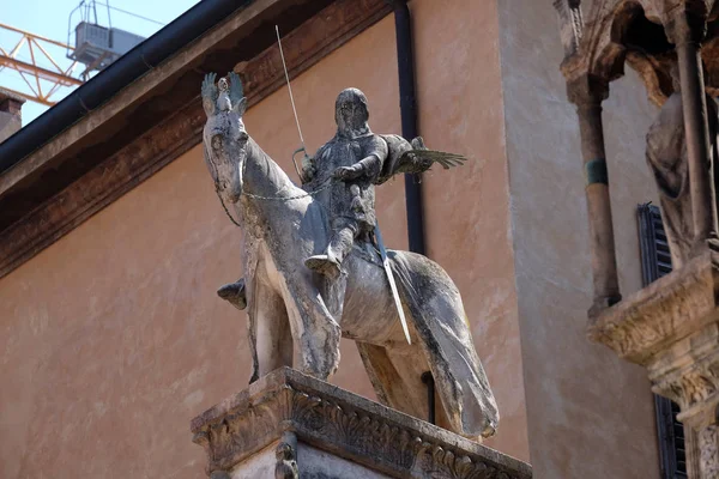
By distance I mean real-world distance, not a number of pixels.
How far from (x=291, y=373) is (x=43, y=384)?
29.5 ft

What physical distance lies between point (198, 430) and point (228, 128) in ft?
5.54

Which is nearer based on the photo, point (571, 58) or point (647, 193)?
point (571, 58)

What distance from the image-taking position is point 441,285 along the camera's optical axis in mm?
15203

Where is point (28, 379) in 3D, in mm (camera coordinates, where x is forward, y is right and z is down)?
(22625, -2869, 1209)

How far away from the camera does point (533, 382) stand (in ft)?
56.3

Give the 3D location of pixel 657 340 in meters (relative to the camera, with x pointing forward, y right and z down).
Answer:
(13.52, 1.54, 0.52)

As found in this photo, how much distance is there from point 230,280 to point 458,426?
233 inches

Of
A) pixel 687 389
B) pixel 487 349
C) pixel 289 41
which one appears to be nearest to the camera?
pixel 687 389

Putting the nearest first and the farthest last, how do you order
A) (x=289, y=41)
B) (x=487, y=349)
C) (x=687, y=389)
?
(x=687, y=389), (x=487, y=349), (x=289, y=41)

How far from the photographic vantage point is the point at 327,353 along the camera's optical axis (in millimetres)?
14344

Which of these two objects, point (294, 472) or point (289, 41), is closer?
point (294, 472)

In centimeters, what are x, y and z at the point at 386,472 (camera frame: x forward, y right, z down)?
(1403, 14, 125)

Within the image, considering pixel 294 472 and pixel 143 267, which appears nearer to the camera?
pixel 294 472

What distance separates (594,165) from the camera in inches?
585

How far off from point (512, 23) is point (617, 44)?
3795mm

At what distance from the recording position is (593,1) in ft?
49.9

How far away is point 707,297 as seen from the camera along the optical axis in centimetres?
1335

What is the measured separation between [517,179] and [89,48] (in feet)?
55.5

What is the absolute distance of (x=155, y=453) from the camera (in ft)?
67.3

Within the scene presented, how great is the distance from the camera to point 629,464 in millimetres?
17359

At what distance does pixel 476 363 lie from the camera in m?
15.1

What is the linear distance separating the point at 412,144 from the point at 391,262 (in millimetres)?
869
